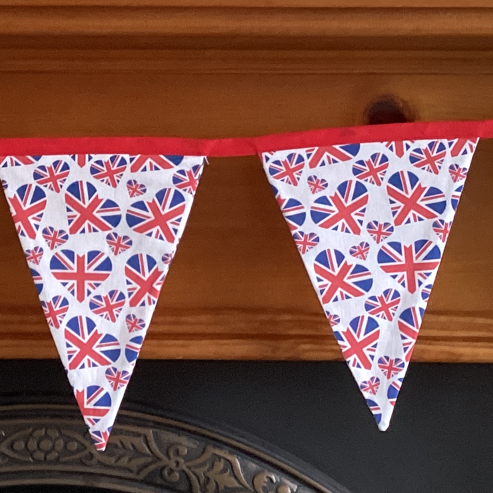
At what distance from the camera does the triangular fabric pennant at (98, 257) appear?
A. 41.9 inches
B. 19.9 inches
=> A
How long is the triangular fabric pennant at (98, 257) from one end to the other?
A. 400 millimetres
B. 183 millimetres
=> B
